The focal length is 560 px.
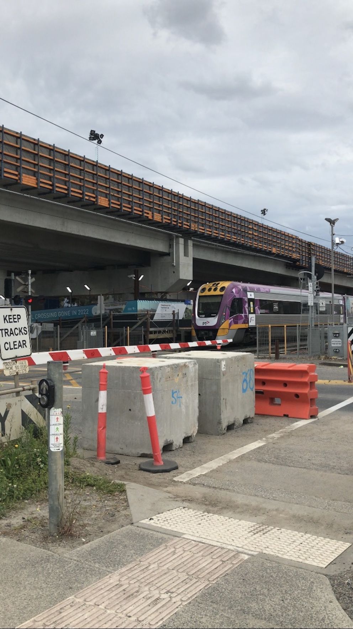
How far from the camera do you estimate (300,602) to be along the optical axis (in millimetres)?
3428

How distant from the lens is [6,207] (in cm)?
2788

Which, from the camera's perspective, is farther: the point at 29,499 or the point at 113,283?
the point at 113,283

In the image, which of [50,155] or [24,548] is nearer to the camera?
[24,548]

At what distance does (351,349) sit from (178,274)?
2526cm

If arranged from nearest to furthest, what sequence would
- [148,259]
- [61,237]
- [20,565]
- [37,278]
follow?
[20,565], [61,237], [148,259], [37,278]

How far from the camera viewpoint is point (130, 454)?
23.4 ft

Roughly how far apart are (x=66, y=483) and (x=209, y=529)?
5.68 feet

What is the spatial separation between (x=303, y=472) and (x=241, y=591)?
317 cm

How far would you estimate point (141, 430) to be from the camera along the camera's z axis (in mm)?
7078

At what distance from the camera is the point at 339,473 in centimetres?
652

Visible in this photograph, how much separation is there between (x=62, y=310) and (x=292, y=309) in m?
15.3

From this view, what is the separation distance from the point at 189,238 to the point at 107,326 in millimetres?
10800

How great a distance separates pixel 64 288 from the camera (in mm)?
47812

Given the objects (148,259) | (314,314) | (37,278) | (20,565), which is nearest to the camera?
(20,565)

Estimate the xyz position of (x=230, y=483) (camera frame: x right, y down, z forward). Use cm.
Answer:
(58, 183, 609)

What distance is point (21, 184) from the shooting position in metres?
27.1

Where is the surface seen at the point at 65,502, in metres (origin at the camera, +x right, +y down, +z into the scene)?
(-0.97, 1.63, 4.86)

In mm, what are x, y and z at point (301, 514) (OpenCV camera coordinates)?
(1133, 1817, 5082)

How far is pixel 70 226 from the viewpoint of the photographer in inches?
1249

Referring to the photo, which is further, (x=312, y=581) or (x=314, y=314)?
(x=314, y=314)

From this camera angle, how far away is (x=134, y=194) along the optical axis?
118 feet

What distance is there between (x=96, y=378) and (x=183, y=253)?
3341cm
